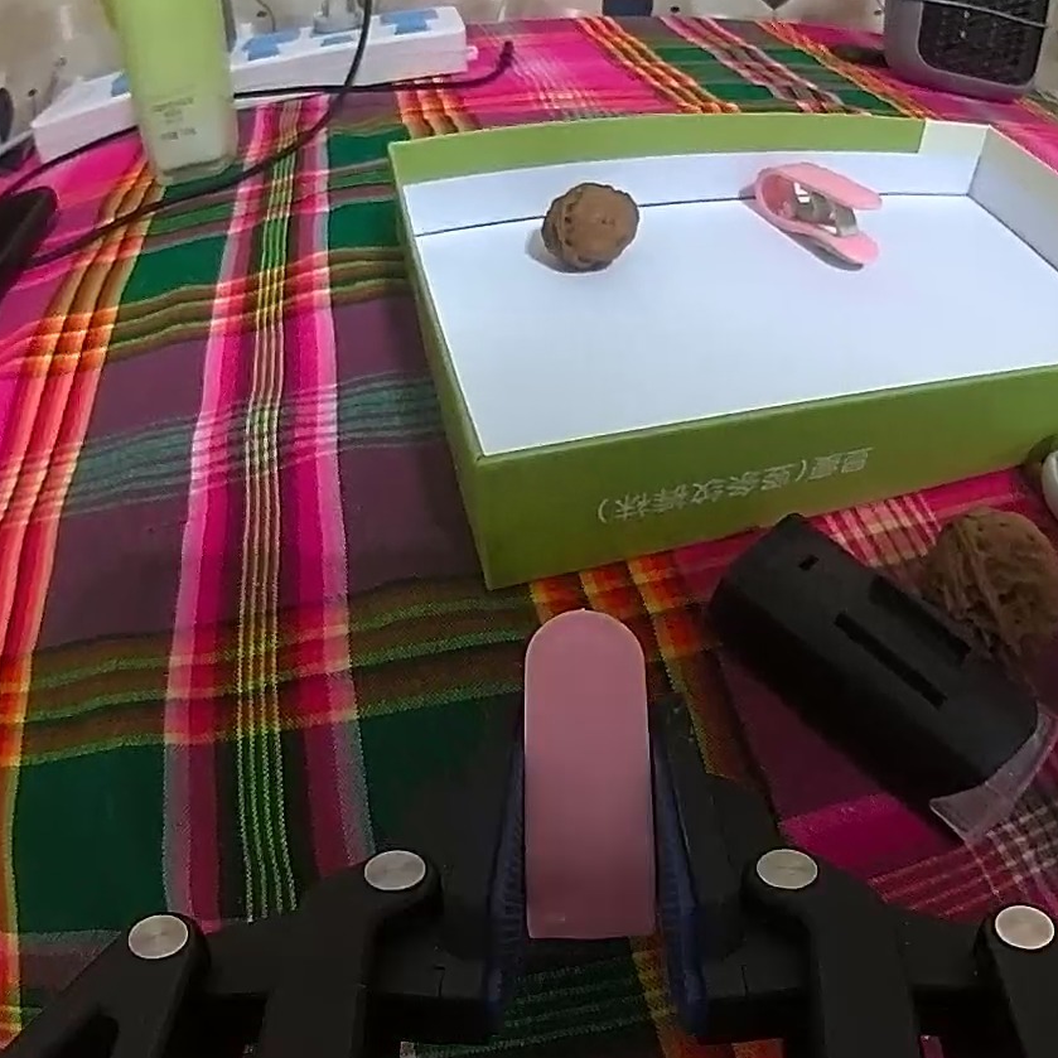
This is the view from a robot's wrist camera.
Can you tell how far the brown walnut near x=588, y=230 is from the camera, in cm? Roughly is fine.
About 21cm from the camera.
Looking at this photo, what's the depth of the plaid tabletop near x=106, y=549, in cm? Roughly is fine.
I'd estimate 16cm.
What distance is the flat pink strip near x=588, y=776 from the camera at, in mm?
103mm or so.
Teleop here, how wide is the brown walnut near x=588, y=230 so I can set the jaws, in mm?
About 27mm, judging by the image.
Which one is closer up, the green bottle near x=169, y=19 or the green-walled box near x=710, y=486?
The green-walled box is in front.
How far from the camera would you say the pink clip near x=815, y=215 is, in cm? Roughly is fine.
It's 24cm away.
